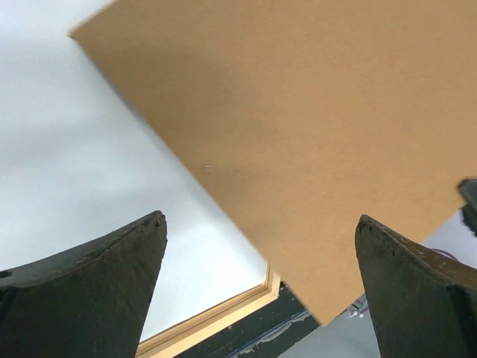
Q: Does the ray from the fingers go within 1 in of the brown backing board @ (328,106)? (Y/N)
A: N
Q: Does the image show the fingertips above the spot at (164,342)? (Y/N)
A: Y
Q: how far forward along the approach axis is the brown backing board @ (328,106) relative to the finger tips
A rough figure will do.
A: Approximately 12 cm
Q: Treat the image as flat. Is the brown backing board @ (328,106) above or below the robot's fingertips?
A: Above
